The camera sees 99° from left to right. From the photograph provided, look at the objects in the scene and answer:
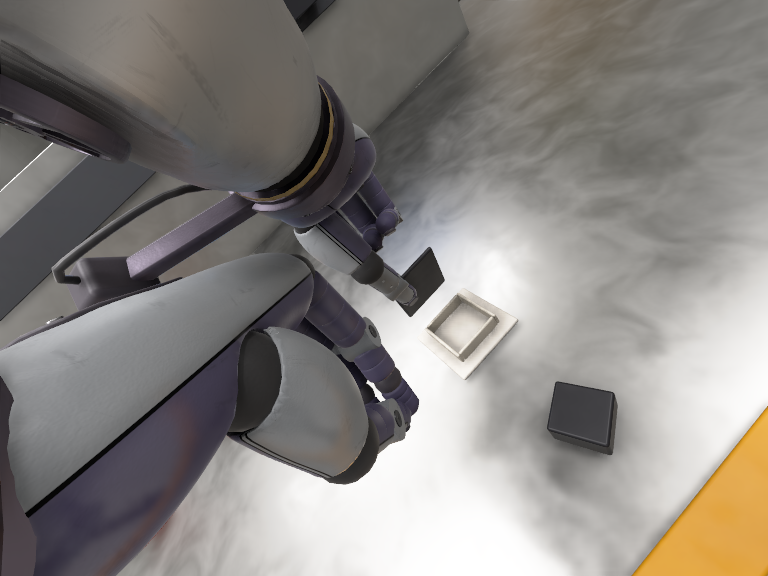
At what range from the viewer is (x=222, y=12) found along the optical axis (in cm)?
7.0

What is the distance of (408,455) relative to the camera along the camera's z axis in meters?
0.274

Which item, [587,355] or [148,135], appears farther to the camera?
[587,355]

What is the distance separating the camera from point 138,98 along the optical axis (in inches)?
2.42

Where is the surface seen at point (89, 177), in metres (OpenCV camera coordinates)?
(-0.497, -0.186, 0.553)

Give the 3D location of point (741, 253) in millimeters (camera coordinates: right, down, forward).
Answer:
(247, -24, 227)

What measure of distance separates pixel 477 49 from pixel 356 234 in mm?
725

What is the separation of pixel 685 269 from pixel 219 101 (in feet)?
1.011

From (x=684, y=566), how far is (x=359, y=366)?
0.177m

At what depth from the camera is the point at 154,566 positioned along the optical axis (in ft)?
1.174

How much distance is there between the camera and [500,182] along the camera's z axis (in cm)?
41.2

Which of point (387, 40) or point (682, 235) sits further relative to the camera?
point (387, 40)

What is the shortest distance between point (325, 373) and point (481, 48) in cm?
84.7

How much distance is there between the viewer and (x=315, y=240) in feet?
0.680

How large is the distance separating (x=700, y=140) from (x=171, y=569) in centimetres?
66.3

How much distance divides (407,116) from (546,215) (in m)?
0.488

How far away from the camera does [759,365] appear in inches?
7.49

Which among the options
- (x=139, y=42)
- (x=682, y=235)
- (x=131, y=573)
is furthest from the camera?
(x=131, y=573)

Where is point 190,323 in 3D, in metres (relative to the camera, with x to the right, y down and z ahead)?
(-0.039, 0.007, 0.067)

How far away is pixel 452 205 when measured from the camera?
439 millimetres

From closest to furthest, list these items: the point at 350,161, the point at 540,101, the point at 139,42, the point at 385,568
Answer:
the point at 139,42 → the point at 350,161 → the point at 385,568 → the point at 540,101

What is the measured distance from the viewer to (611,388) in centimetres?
22.3
